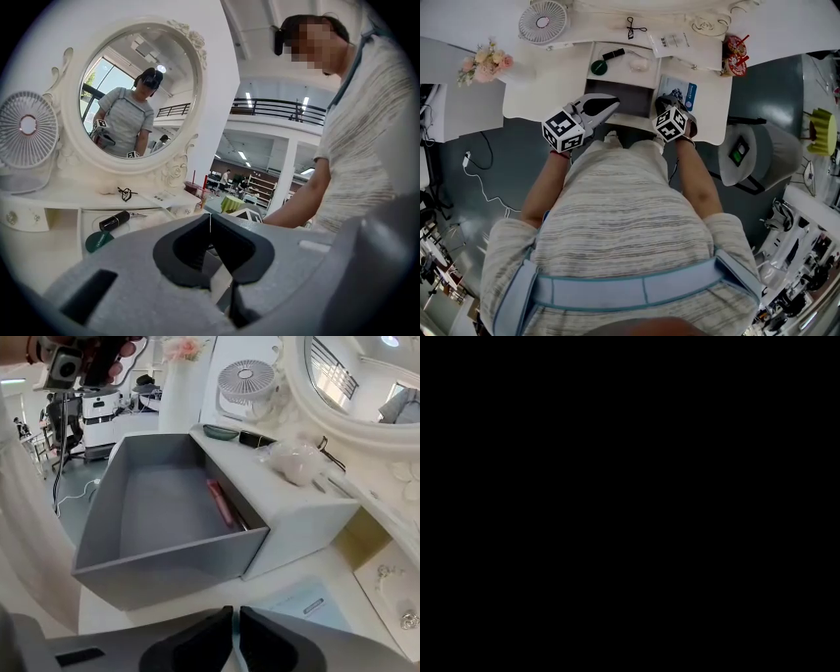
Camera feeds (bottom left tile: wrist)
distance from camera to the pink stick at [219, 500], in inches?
The camera is 7.5 in from the pink stick at [219, 500].
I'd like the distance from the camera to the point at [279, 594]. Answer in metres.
It's about 0.109 m away.
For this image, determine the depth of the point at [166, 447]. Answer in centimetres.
About 25.7 cm.
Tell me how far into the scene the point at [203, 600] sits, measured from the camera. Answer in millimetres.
Around 105 mm.
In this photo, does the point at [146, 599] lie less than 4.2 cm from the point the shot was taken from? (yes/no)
no
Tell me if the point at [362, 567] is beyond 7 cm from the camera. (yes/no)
yes
